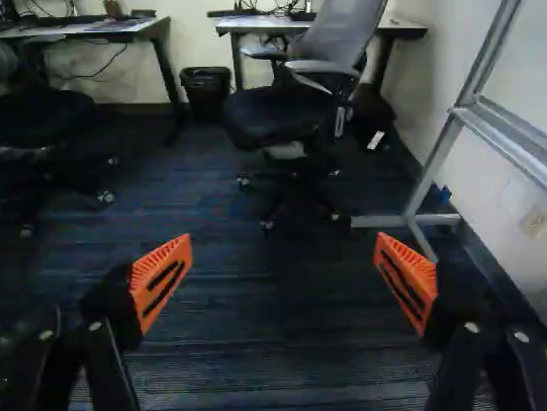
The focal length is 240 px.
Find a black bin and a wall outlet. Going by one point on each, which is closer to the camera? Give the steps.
Black bin: pixel (208, 86), depth ≈ 185.8 cm
Wall outlet: pixel (535, 223), depth ≈ 83.7 cm
Comparison: 83.7 < 185.8
Closer to the camera: wall outlet
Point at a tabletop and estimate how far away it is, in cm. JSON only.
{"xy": [249, 22], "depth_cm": 145.6}
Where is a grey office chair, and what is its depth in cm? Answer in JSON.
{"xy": [345, 18], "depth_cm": 87.6}
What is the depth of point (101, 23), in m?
1.50
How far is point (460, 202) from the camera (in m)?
1.20
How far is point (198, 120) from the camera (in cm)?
209.1
